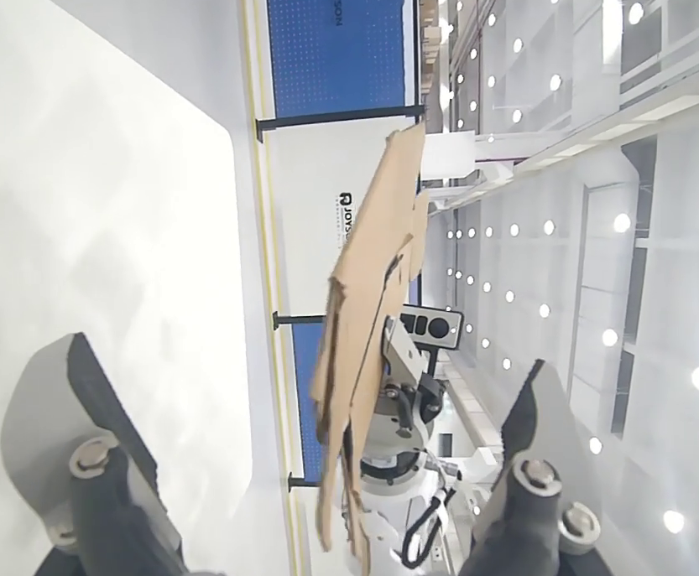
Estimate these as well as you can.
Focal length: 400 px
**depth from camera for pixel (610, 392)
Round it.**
Measured from the camera, pixel (610, 392) is 4.93 meters away.

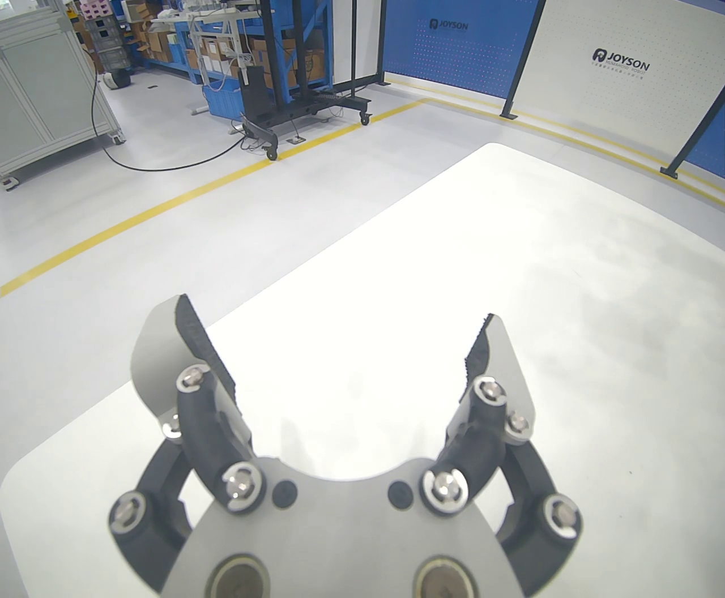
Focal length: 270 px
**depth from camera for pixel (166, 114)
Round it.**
Measured from the camera, pixel (166, 114) is 2.54 meters away.

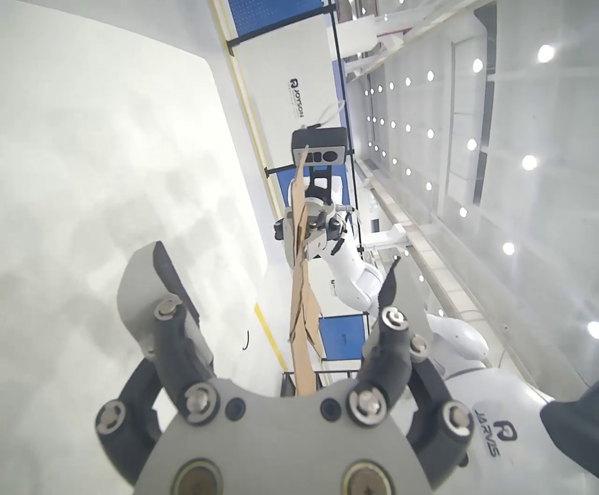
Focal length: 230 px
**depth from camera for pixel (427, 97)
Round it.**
Measured from the camera, pixel (427, 97) is 4.61 meters away.

